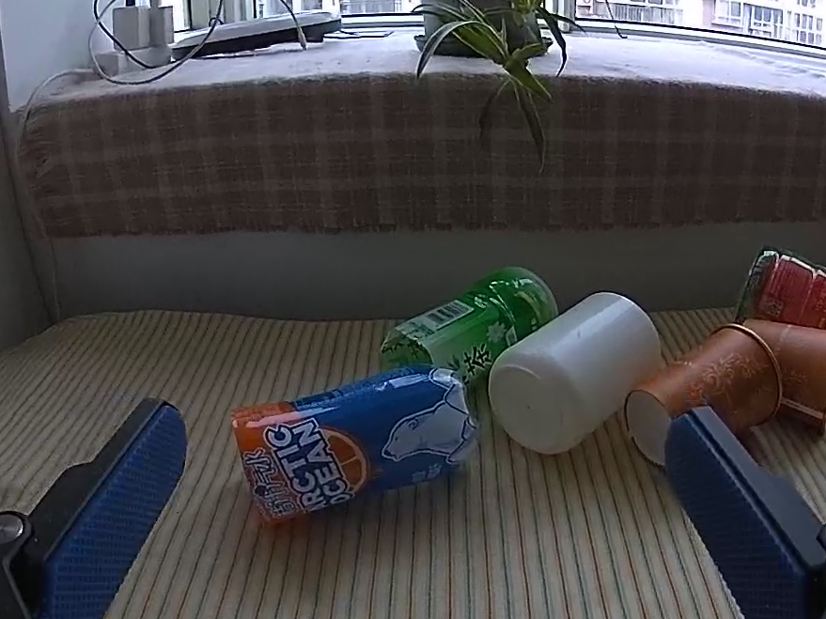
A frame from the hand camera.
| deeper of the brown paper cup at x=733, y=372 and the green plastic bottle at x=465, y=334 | the green plastic bottle |
